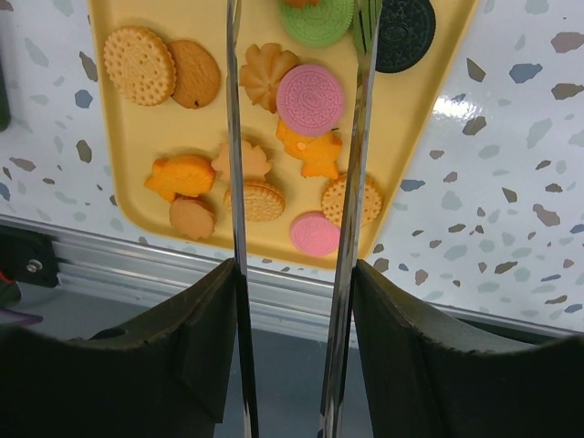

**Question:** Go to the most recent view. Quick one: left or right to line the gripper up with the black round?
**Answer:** Right

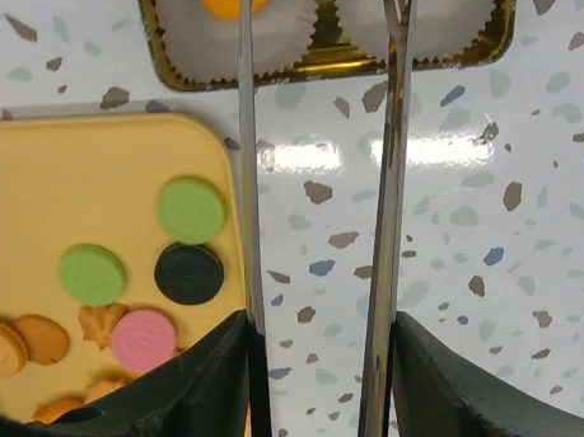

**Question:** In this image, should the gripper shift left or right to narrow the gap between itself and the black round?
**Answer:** Left

